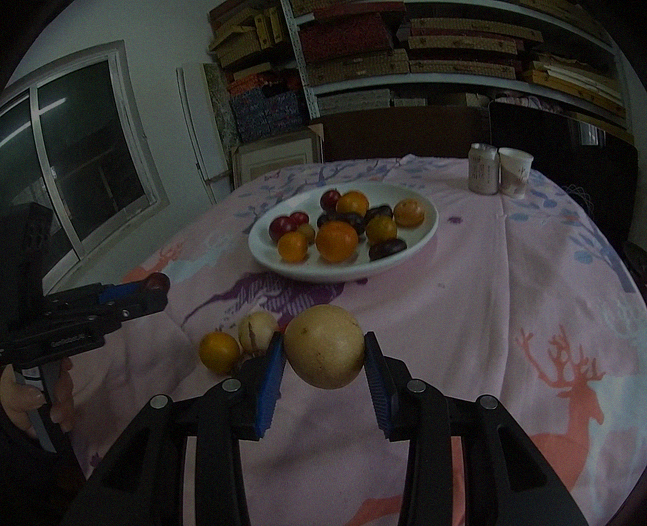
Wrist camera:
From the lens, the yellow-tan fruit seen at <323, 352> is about 10.3 cm away.
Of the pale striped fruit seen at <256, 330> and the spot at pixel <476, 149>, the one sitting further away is the spot at pixel <476, 149>.
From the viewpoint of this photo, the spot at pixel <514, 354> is 15.1 cm away.
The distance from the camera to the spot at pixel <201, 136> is 124.0 cm.
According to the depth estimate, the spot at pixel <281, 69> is 135.6 cm from the camera.
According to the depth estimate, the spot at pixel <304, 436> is 14.7 cm from the camera.
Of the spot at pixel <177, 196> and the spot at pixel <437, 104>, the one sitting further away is the spot at pixel <177, 196>.
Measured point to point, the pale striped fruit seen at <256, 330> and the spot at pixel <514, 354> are 21.7 cm apart.
